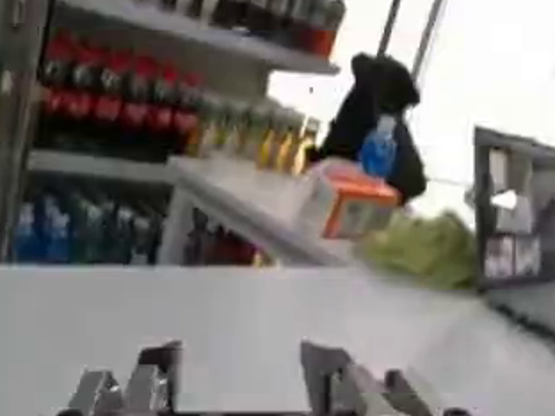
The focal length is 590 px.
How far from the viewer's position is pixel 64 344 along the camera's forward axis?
16.41 inches

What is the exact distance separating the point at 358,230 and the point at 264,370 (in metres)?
0.57

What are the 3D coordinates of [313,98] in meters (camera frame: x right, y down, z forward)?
(0.106, -0.333, 1.822)

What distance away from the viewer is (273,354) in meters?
0.51

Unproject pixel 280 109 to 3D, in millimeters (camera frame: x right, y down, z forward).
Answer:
(3, -284, 1712)

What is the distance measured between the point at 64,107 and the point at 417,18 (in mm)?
1966

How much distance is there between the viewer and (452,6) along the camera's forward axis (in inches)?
112.24

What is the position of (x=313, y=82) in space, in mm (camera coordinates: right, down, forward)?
(106, -382, 1821)

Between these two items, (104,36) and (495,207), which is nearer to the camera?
(495,207)

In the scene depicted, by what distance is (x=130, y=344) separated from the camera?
0.45 metres

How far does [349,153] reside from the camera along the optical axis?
1474 mm

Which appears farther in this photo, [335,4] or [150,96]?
[335,4]

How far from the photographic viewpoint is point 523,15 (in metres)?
3.14

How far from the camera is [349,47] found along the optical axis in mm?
2470

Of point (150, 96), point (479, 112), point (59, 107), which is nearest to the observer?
point (59, 107)

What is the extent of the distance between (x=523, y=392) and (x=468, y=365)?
0.05 meters

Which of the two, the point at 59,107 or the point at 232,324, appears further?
the point at 59,107

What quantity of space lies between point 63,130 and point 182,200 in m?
0.31

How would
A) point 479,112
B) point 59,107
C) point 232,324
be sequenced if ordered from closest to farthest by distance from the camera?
point 232,324, point 59,107, point 479,112

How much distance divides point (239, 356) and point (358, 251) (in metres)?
0.50

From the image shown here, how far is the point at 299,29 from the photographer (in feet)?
5.39

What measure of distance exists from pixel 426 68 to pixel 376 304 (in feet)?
7.73

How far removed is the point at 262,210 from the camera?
103.8 cm
